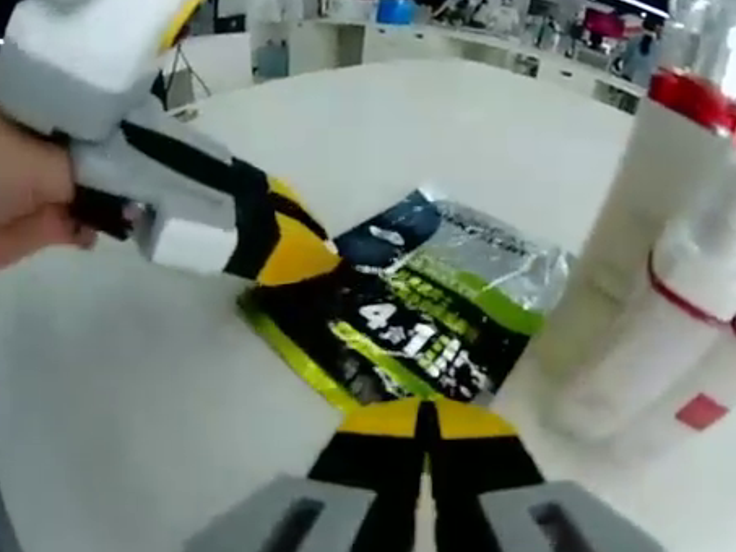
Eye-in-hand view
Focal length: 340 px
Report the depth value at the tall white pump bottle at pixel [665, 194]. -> ~2.4 inches.
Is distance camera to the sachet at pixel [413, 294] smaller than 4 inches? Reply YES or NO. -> NO.
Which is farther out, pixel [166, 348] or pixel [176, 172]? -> Pixel [166, 348].
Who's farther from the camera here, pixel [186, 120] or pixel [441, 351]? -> Pixel [186, 120].
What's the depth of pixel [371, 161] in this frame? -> ~10.8 inches.
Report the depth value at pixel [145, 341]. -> ~5.6 inches.
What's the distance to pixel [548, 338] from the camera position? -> ~4.8 inches.
